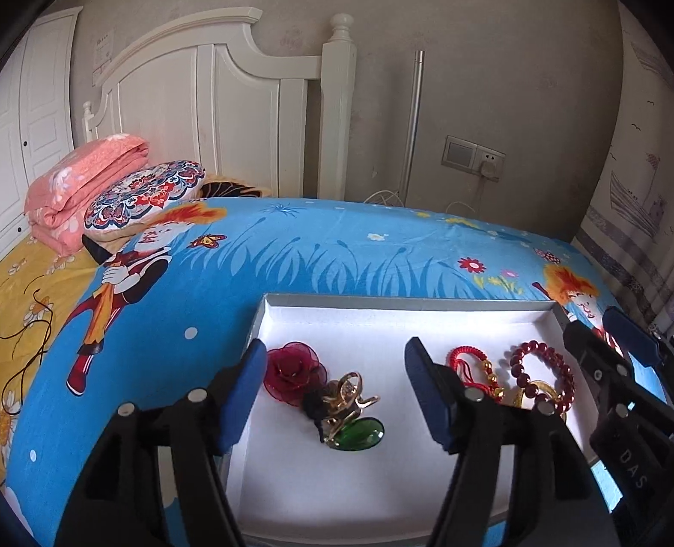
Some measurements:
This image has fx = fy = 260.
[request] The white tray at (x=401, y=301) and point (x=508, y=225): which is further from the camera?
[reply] point (x=508, y=225)
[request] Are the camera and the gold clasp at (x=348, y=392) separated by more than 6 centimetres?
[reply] yes
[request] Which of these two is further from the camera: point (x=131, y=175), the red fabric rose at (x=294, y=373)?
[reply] point (x=131, y=175)
